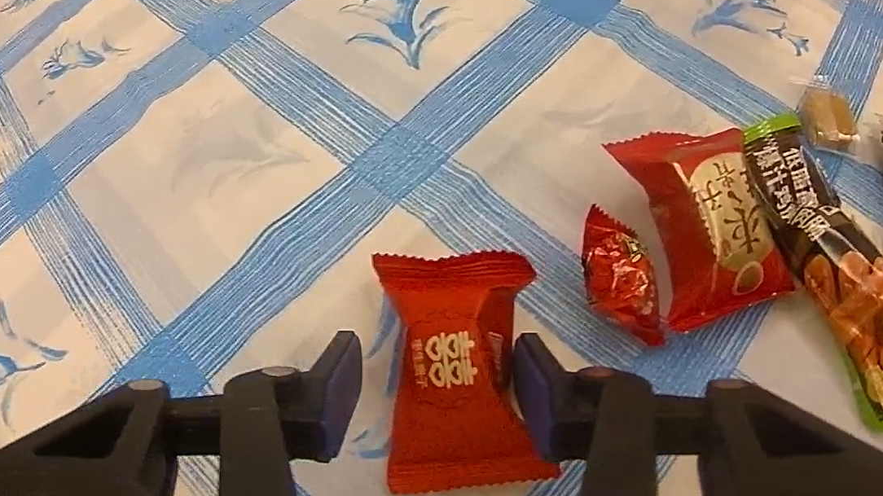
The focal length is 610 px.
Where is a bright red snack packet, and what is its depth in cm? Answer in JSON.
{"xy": [455, 429], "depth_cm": 14.4}
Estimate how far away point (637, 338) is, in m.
0.173
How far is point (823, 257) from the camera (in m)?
0.165
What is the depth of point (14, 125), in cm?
24.8
